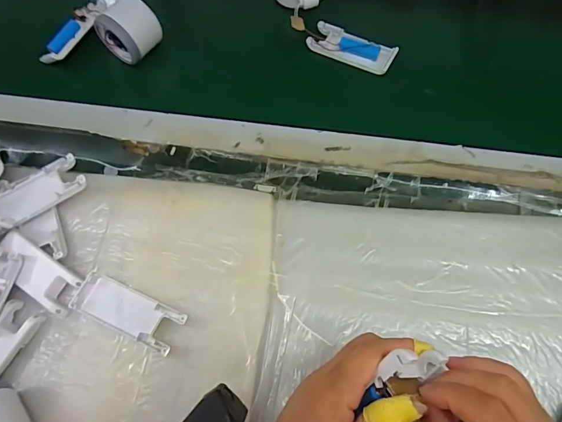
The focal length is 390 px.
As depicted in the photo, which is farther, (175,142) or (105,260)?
(175,142)

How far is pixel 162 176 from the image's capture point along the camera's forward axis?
437 mm

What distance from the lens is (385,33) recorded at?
83.7 cm

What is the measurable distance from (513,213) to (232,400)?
1.037ft

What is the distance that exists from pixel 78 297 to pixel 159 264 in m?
0.075

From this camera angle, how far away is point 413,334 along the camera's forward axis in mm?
342

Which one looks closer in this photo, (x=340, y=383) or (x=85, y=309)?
(x=340, y=383)

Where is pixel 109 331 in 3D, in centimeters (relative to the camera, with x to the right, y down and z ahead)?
(-15.4, 11.0, 36.1)

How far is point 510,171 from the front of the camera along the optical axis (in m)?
0.398

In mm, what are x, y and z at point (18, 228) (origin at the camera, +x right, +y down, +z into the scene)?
(-259, 19, 411)

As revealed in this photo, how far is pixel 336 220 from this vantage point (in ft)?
1.284

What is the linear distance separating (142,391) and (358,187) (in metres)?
0.279

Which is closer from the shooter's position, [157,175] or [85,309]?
[85,309]

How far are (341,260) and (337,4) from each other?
0.671 metres

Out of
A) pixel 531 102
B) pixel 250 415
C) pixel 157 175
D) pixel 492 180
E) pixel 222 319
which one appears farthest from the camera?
pixel 531 102

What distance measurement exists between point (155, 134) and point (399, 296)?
1.049 ft

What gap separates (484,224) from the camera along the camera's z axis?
37.3cm

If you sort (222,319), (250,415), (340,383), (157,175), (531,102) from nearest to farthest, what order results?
(340,383), (250,415), (222,319), (157,175), (531,102)

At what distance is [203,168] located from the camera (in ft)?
1.446

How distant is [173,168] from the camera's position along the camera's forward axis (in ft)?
1.449

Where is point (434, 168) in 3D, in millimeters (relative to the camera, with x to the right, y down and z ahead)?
(161, -43, 405)

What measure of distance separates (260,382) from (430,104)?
2.250ft

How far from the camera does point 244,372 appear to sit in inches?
13.25
